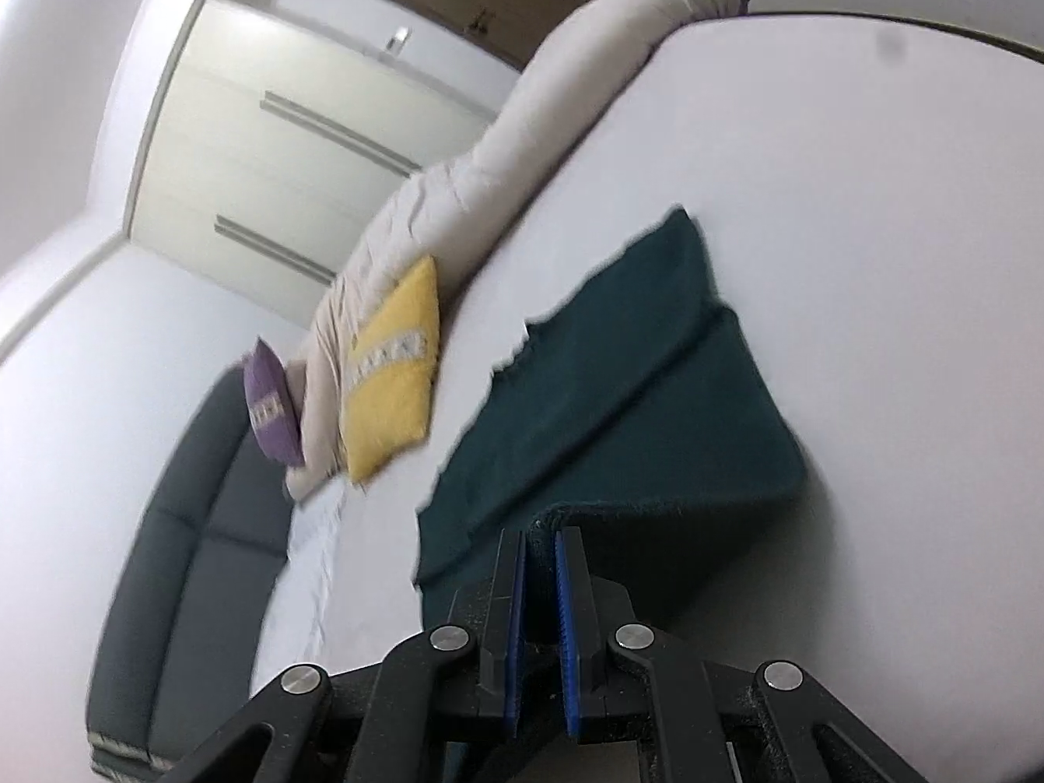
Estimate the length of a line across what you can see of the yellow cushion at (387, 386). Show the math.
Actual size ≈ 47.8 cm
Opposite edges: (377, 470), (402, 278)
Size in pixels = √((402 - 377)² + (470 - 278)²) = 194 px
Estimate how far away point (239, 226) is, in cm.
232.6
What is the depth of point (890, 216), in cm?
24.4
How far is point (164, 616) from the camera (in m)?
1.437
